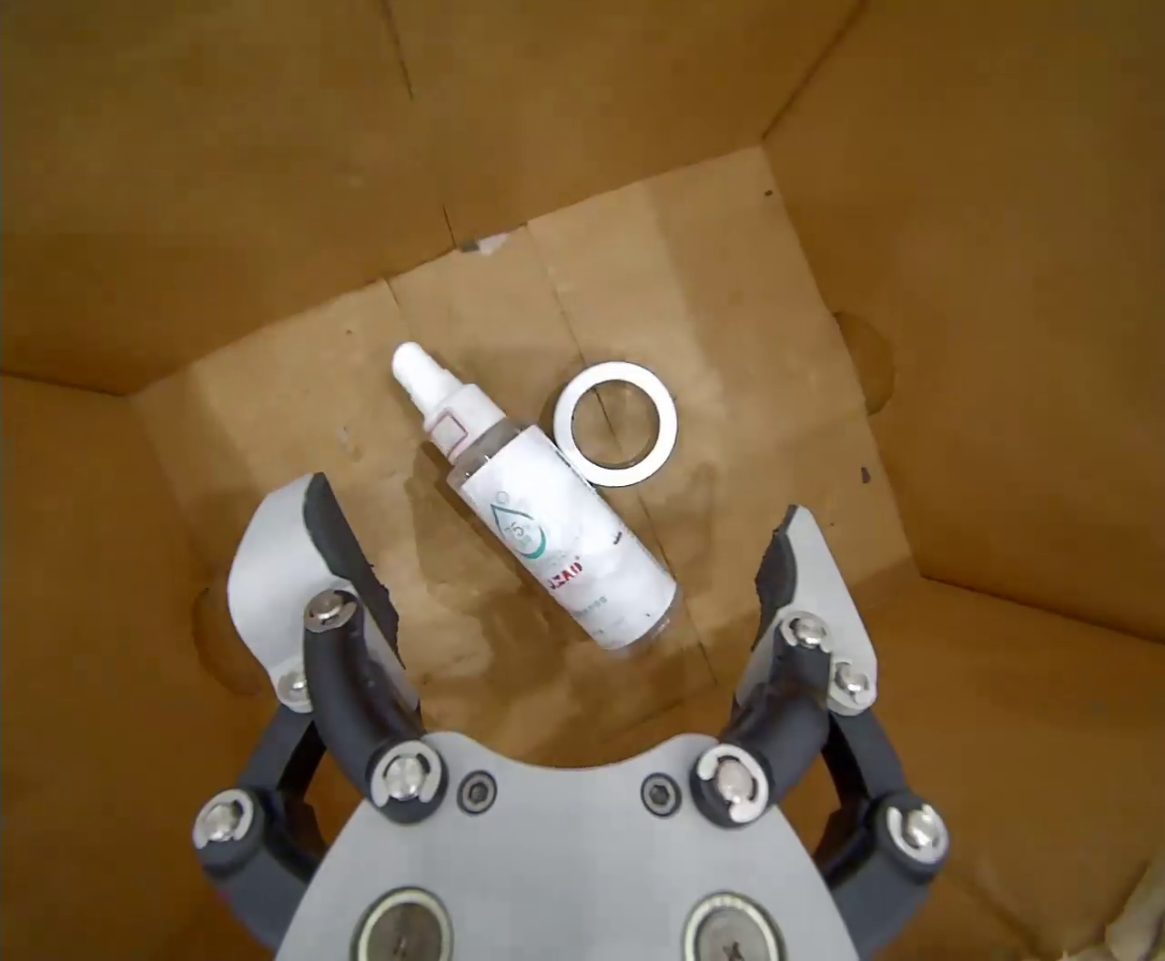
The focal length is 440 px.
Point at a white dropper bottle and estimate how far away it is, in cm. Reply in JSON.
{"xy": [548, 518], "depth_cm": 14.9}
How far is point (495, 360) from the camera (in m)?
0.180
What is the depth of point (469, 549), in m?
0.180
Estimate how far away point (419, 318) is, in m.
0.176
